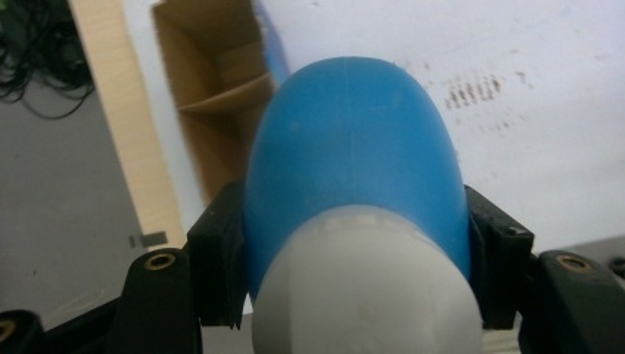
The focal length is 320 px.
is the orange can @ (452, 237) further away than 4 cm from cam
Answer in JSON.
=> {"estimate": null}
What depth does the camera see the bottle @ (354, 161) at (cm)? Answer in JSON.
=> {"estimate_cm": 7.5}
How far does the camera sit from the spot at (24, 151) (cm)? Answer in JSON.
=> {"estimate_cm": 116.6}
